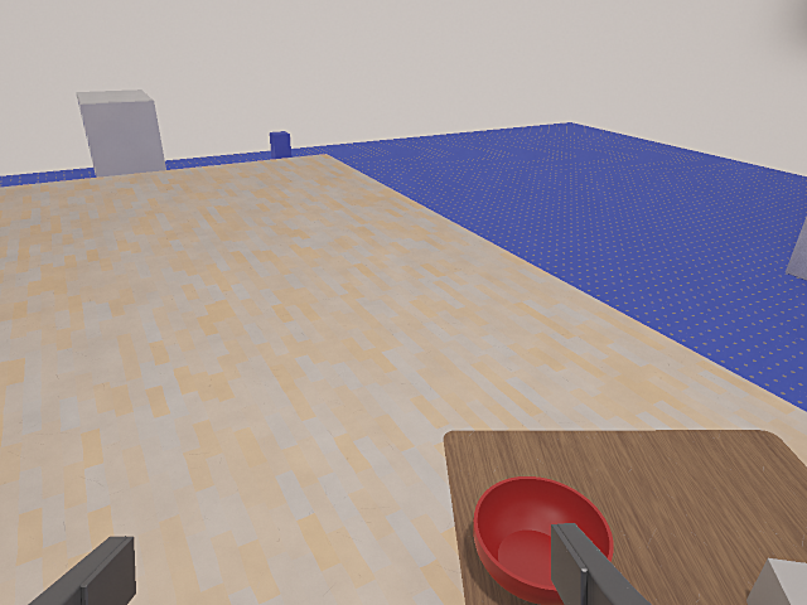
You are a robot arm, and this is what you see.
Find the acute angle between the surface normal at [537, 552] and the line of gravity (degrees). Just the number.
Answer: 0
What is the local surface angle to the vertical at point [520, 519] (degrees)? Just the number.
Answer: 48
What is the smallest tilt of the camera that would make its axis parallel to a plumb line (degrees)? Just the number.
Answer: 62
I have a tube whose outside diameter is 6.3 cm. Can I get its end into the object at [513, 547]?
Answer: Yes
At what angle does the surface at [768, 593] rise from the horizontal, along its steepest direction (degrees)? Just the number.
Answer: 90
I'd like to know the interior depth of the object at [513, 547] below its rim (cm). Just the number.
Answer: 4.5
